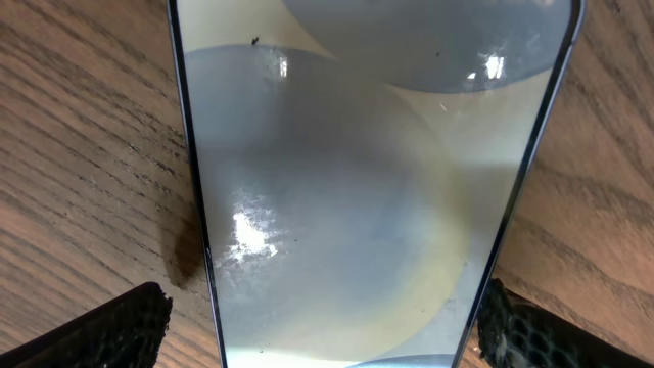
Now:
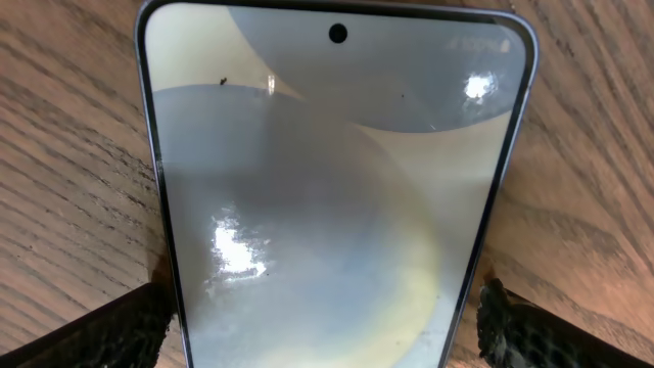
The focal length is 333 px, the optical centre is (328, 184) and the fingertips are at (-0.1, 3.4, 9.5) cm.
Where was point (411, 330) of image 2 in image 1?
[436, 298]
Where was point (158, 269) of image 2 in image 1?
[185, 236]
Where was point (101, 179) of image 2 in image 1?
[132, 146]
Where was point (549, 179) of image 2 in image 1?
[585, 145]
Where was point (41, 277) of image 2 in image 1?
[76, 243]
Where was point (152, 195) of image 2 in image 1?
[181, 162]
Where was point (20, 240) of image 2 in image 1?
[56, 207]
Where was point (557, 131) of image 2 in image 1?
[596, 93]
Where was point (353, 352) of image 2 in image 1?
[377, 317]
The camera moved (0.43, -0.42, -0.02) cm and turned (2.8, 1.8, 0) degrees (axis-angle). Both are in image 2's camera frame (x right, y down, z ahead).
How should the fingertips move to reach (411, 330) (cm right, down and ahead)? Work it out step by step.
In image 1: (436, 298)
Lens distortion: small
Without the rotation = (436, 298) rotated by (-2.8, -1.8, 0) degrees = (426, 315)
Parallax in x = 426 - 411 = 15 px
Pixels from centre = 426 - 328 = 98 px
Depth = (focal length * move right - pixels from centre * move ahead) / parallax = (333 * 0.43 - 98 * (-0.02)) / 15 = (143.19 - (-1.96)) / 15 = 145.15 / 15 = 9.7 cm
Right of the camera = (x - centre x) * depth / focal length = (411 - 328) * 9.7 / 333 = 2.4 cm
Down from the camera = (y - centre y) * depth / focal length = (330 - 184) * 9.7 / 333 = 4.3 cm
Offset = (right, down, depth) - fingertips = (2.4, 4.3, 9.7) - (-0.1, 3.4, 9.5) = (2.5, 0.9, 0.2) cm
Between the fingers? maybe
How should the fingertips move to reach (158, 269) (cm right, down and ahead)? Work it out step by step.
In image 1: (185, 236)
Lens distortion: small
Without the rotation = (185, 236) rotated by (-2.8, -1.8, 0) degrees = (171, 254)
Parallax in y = 254 - 269 = -15 px
Pixels from centre = 254 - 184 = 70 px
Depth = (focal length * move down - pixels from centre * move ahead) / parallax = (333 * (-0.42) - 70 * (-0.02)) / (-15) = (-139.86 - (-1.4)) / (-15) = -138.46 / (-15) = 9.2 cm
Right of the camera = (x - centre x) * depth / focal length = (158 - 328) * 9.2 / 333 = -4.7 cm
Down from the camera = (y - centre y) * depth / focal length = (269 - 184) * 9.2 / 333 = 2.3 cm
Offset = (right, down, depth) - fingertips = (-4.7, 2.3, 9.2) - (-0.1, 3.4, 9.5) = (-4.6, -1.1, -0.3) cm
Between the fingers? maybe
